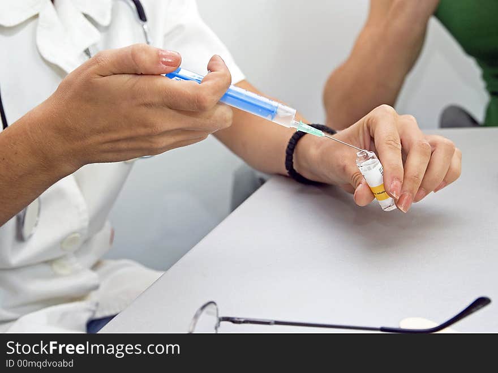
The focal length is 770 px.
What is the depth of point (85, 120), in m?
0.39
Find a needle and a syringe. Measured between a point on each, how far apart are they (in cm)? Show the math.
Needle: pixel (344, 143), depth ≈ 45.7 cm
Syringe: pixel (257, 106), depth ≈ 40.7 cm
Gap across the image ≈ 5.5 cm
Depth gap = 45.7 − 40.7 = 5.0 cm
Distance = √(gap across the image² + depth gap²) = √(5.5² + 5.0²) = 7.4 cm
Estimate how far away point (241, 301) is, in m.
0.38
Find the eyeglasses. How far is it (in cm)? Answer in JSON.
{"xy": [213, 319], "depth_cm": 37.2}
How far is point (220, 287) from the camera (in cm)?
39.3
